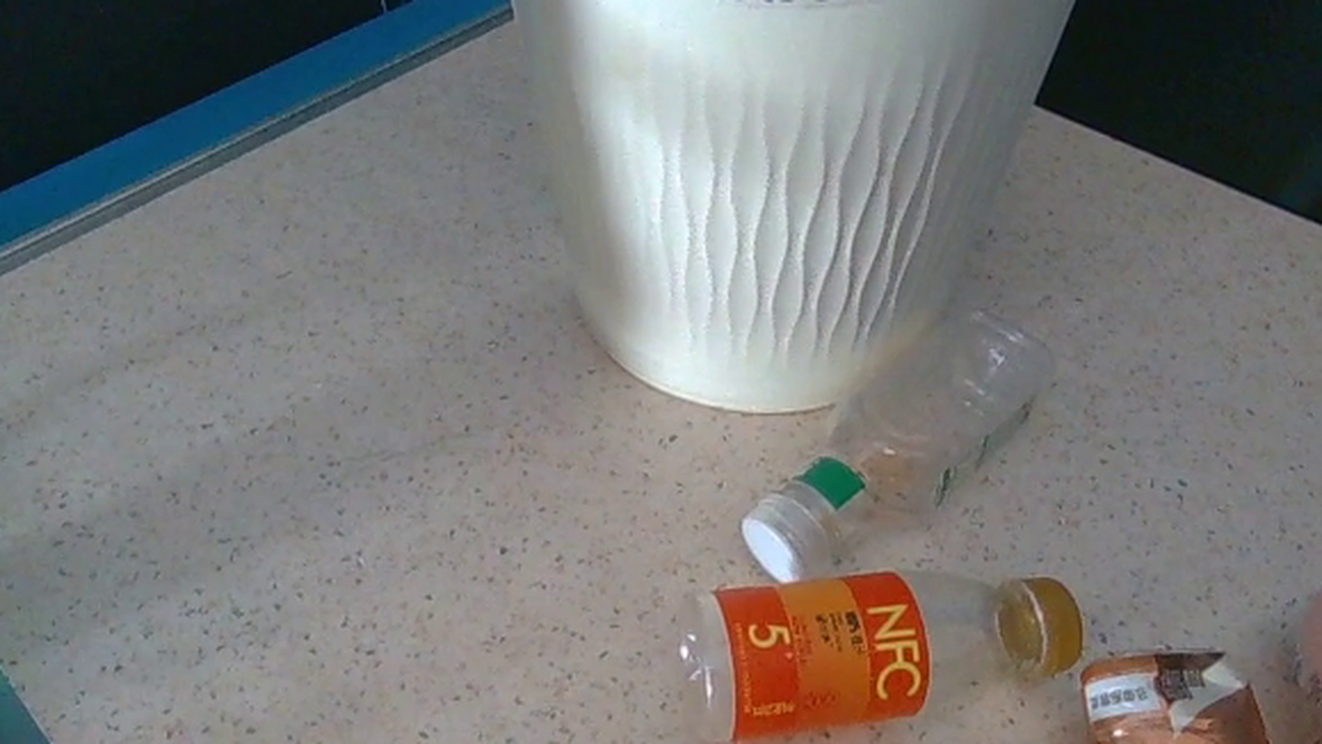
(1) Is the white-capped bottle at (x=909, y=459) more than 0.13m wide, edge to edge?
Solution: nope
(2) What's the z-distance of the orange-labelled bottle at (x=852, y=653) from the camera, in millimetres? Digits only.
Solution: 327
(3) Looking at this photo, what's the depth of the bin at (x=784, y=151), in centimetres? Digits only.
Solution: 33.1
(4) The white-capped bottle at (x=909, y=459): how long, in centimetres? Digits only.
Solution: 16.8
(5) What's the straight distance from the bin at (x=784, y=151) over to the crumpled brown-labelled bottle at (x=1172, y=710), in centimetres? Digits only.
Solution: 24.4
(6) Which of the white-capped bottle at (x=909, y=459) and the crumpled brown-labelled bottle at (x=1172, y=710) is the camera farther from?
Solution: white-capped bottle
